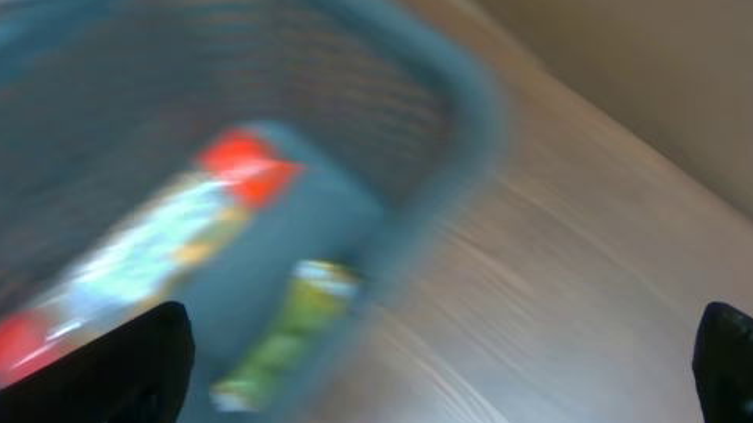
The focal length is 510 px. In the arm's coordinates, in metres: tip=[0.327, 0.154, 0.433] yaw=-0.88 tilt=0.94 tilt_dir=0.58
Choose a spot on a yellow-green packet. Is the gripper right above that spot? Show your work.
Yellow-green packet: at (325, 283)
Spot straight below the gripper: (360, 395)
Offset right in the image: about -0.040 m
Offset up in the image: about 0.089 m
Image right, in the arm's axes = (cos(yaw), sin(yaw)) = (cos(-0.88), sin(-0.88)) = (0.637, -0.771)
Image up, in the arm's axes = (-sin(yaw), cos(yaw)) = (0.771, 0.637)
Move = offset right * image right + offset up * image up = -0.040 * (0.637, -0.771) + 0.089 * (0.771, 0.637) = (0.043, 0.088) m
New position = tip + move = (0.327, 0.154) + (0.043, 0.088) = (0.370, 0.242) m
Length of the move = sqrt(0.043^2 + 0.088^2) = 0.098 m
Lined up (within 0.02 m)? 0.098 >= 0.02, so no
